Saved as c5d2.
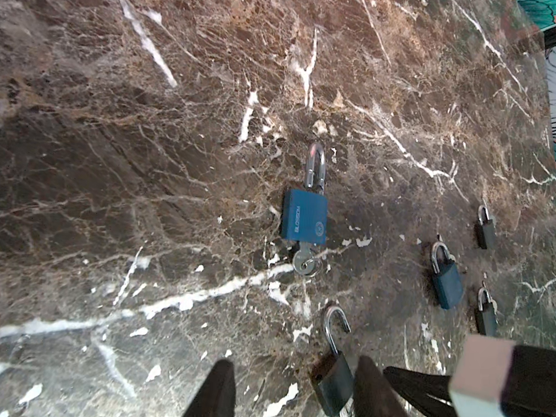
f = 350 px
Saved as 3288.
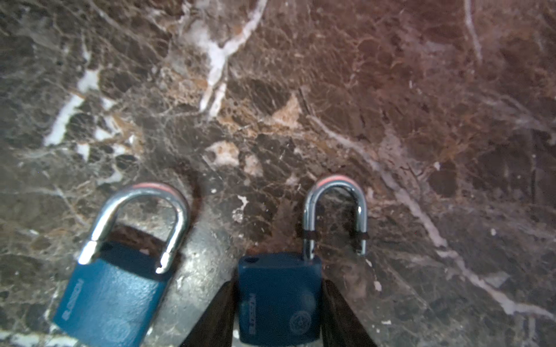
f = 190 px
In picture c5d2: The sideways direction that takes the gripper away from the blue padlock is left.
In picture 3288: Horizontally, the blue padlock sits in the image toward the left.
